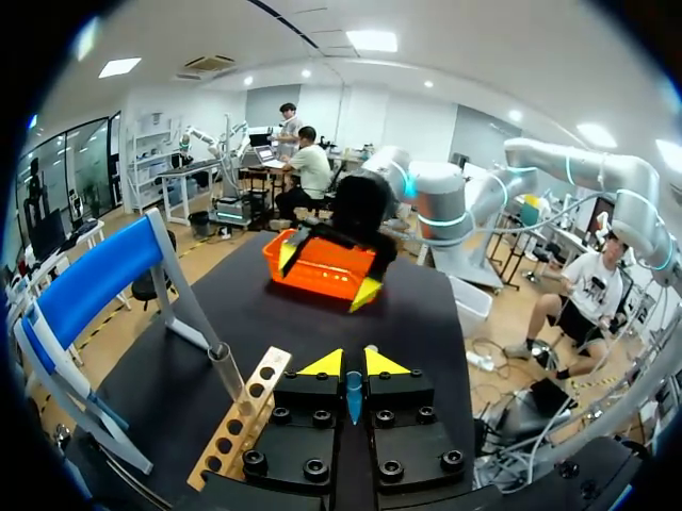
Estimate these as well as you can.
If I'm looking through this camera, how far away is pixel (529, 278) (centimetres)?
252.2
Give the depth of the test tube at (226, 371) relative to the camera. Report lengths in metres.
0.155
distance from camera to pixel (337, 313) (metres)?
0.502
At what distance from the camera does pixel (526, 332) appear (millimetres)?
1585
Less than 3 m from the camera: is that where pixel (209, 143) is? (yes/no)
yes
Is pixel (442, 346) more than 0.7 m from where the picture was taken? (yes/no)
no
